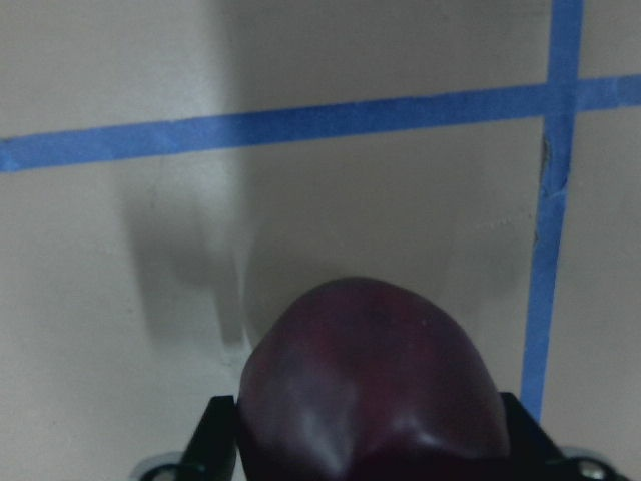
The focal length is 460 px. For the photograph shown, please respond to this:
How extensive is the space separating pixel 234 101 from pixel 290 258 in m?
0.054

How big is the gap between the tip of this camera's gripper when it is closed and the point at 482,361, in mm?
48

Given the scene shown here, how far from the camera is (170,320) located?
16.4 cm

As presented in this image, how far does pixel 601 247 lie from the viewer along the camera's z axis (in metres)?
0.172

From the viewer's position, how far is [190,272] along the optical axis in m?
0.158

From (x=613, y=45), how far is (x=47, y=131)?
0.175 m

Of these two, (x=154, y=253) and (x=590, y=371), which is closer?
(x=154, y=253)

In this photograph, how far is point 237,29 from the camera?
13.2 centimetres

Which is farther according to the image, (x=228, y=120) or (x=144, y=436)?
(x=144, y=436)

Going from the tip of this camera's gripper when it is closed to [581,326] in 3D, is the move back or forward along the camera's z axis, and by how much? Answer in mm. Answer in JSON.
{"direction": "forward", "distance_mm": 24}

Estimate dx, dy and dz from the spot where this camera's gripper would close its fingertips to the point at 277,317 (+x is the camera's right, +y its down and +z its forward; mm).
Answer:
(-29, -30, 8)

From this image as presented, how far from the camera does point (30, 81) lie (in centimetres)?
13.1

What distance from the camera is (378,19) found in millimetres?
135

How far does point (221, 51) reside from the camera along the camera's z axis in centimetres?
13.4

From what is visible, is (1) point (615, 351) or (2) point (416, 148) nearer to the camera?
(2) point (416, 148)

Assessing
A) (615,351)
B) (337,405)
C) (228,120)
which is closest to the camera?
(337,405)

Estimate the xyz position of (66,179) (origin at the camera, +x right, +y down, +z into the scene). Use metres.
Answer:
(-0.079, -0.019, 0.142)

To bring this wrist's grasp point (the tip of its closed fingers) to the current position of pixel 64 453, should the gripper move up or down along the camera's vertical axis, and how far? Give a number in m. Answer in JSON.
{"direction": "down", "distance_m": 0.025}

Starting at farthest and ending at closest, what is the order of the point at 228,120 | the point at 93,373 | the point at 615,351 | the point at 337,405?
the point at 615,351, the point at 93,373, the point at 228,120, the point at 337,405

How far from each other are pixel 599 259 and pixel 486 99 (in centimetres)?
7.8

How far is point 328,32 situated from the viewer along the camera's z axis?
0.442 ft

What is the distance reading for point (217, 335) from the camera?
168mm

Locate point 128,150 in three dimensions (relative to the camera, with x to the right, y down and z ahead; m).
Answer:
(-0.059, -0.028, 0.141)

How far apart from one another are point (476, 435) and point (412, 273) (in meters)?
0.062

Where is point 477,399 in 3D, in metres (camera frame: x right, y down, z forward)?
(0.042, 0.043, 0.127)

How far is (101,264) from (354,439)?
0.099m
